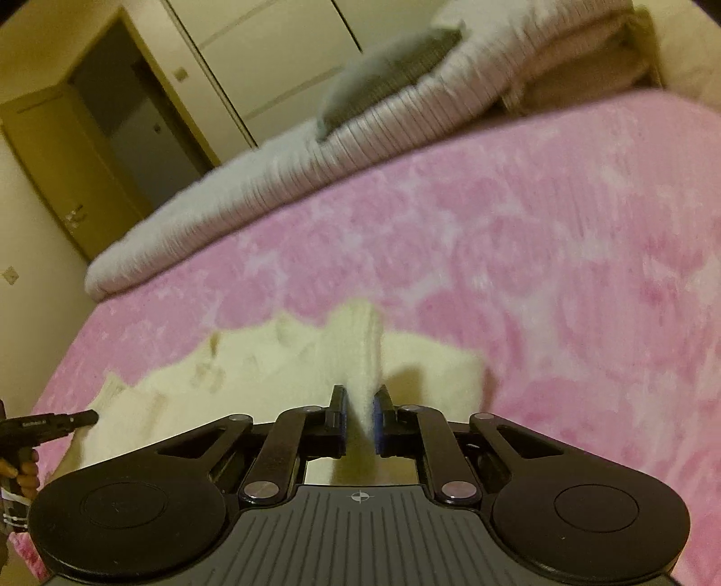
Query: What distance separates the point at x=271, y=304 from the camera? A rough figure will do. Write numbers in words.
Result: four hundred thirty-two millimetres
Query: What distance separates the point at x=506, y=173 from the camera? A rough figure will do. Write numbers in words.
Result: four hundred four millimetres
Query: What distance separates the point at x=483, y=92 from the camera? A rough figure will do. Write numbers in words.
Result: five hundred sixteen millimetres
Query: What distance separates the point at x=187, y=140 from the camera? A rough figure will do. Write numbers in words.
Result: two thousand five hundred eight millimetres
